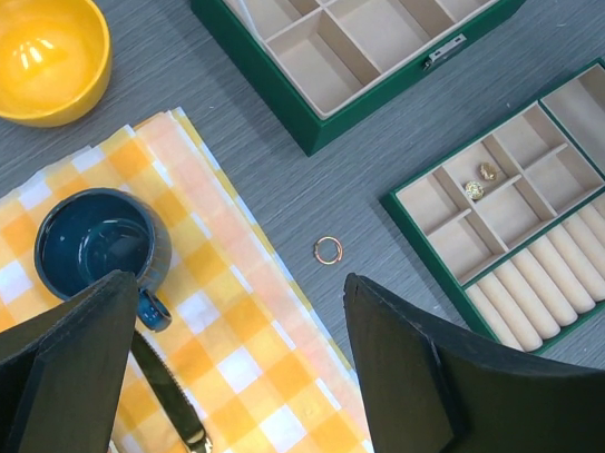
Which word, right or left, makes 'the dark blue cup is not to the ___ of the gripper' true from the camera's view? Format: JSON Answer: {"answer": "right"}
If every pixel's y were replaced by height minus y, which side would the yellow bowl at column 31, row 43 land on, left or right? Format: JSON Answer: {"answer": "left"}
A gripper heading camera-left to come level with the dark blue cup halts here. Which error is this, overshot or stopped short? Format: JSON Answer: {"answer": "stopped short"}
Pulling the yellow bowl at column 31, row 43 to centre it in the picture: is the trailing edge its right or left side? Format: JSON Answer: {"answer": "left"}
